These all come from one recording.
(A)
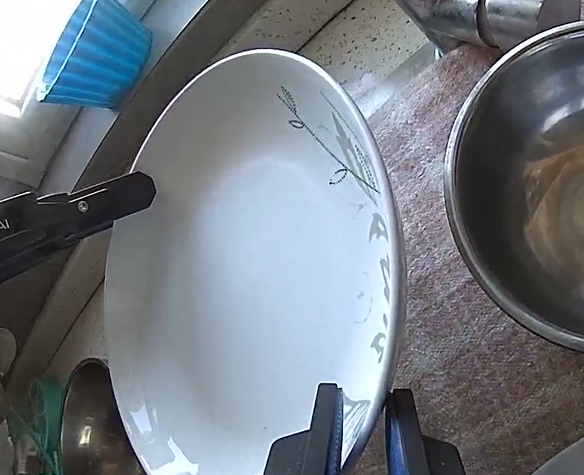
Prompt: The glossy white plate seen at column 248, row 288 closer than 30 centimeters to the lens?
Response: yep

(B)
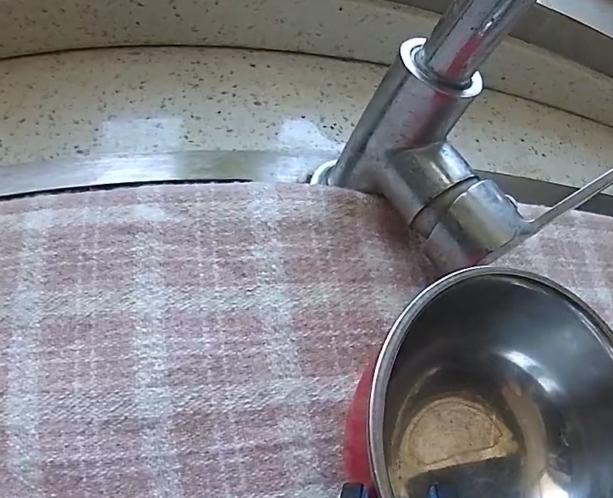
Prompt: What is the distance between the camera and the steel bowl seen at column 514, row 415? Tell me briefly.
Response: Somewhere near 16.2 centimeters.

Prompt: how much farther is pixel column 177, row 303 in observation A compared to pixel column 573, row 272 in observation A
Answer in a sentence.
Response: It's 7.8 centimeters deeper.

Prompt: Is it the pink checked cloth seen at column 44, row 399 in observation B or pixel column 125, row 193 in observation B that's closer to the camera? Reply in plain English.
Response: The pink checked cloth seen at column 44, row 399 in observation B, by the look of it.

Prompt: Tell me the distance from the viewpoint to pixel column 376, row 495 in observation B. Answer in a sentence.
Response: It's roughly 10.5 centimeters from the lens.

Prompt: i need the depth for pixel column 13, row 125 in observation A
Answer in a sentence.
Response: The camera is 46.2 centimeters from pixel column 13, row 125 in observation A.

